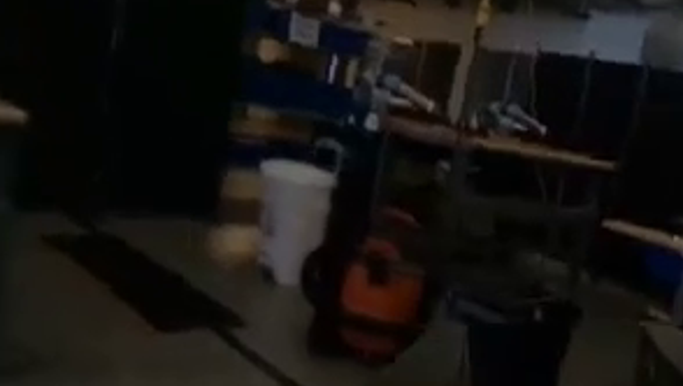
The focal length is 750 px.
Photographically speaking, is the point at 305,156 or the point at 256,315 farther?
the point at 305,156

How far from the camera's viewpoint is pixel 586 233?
12.983 feet

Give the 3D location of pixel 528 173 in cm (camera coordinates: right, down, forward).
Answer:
(99.2, -10.7, 391.2)

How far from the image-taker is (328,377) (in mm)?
2880

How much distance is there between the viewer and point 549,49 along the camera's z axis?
4.92 meters

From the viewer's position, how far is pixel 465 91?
5.06m

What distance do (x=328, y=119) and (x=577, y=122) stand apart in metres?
1.56

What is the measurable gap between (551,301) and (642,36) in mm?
2661

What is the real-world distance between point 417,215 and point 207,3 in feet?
6.13

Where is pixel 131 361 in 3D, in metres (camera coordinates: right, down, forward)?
(-0.714, 0.590, 2.782)

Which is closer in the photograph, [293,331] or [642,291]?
[293,331]

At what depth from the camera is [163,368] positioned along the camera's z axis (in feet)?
9.02

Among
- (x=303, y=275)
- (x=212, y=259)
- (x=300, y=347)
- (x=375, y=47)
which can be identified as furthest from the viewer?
(x=375, y=47)

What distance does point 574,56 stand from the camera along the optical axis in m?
4.79

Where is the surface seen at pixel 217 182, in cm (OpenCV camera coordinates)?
(-71.0, -5.6, 472.0)

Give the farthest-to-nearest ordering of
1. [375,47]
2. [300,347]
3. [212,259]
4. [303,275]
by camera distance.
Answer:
[375,47] → [212,259] → [303,275] → [300,347]

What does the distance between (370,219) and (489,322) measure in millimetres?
987

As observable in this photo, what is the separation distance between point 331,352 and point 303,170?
1.14 m

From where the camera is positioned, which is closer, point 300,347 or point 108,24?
point 300,347

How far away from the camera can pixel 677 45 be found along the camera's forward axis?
4314mm

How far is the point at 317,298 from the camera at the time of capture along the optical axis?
3.27 m

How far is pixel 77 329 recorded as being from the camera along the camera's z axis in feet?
9.89

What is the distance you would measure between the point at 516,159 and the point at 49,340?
2.24 meters
